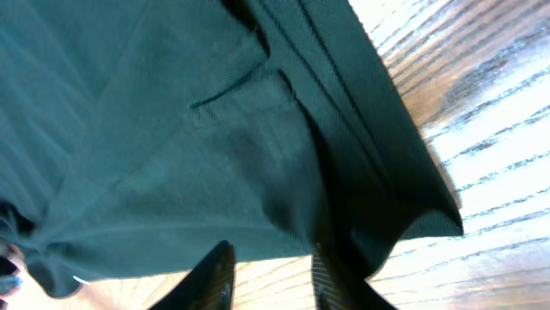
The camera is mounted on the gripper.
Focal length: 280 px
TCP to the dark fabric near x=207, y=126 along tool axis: 4.4 centimetres
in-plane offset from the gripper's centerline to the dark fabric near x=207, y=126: 2.9 centimetres left, 3.1 centimetres up
